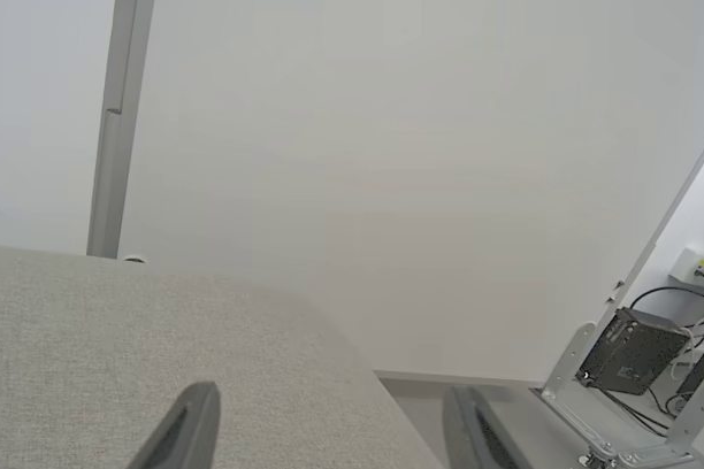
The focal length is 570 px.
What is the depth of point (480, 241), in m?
0.887
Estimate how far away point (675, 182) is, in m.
0.940
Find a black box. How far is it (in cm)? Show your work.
Position in the image: (640, 344)
Opposite edges: (609, 390), (658, 317)
Size in pixels = sqrt((658 - 609)^2 + (390 - 317)^2) = 88 px
Physical size: about 20.3 cm
Depth = focal length * physical size / size in pixels = 570 * 20.3 / 88 = 131.5 cm
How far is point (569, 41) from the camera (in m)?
0.751
